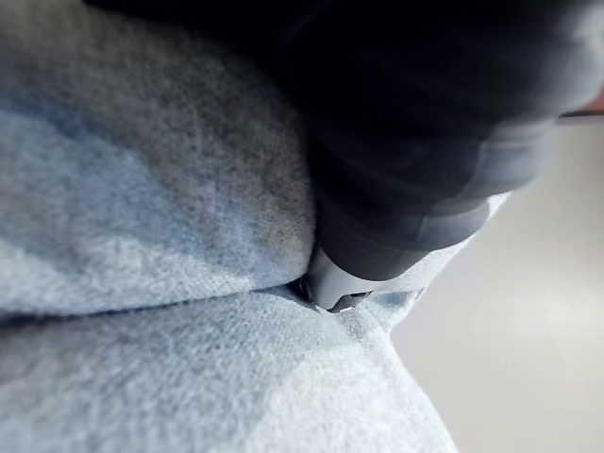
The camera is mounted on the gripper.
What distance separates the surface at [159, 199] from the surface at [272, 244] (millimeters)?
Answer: 27 millimeters
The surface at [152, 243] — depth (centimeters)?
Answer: 6.5 centimeters
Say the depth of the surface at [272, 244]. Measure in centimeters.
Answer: 6.6 centimeters
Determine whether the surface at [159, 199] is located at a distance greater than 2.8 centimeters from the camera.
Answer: yes
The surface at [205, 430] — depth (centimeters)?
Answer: 6.0 centimeters
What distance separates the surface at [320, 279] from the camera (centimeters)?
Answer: 7.6 centimeters
